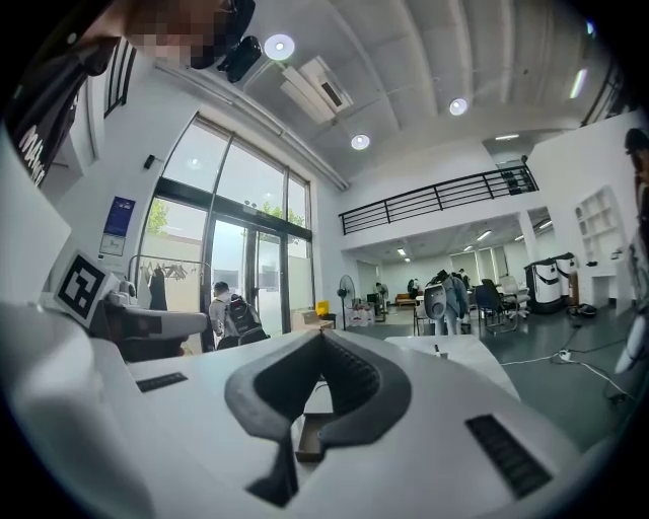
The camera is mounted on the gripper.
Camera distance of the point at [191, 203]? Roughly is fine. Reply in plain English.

It's 1.8 m away.

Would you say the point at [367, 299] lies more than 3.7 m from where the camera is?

Yep

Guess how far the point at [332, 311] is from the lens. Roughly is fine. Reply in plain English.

It's about 3.7 m away.

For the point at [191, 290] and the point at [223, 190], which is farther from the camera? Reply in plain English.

The farther one is the point at [223, 190].

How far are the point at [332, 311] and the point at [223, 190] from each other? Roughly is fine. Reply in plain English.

Around 3.6 m, point to point.

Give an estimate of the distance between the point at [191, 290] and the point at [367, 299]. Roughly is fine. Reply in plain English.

My estimate is 5.4 m.

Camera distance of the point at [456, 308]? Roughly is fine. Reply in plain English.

1.5 m from the camera.

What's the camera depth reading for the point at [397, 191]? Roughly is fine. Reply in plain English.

About 4.0 m from the camera.

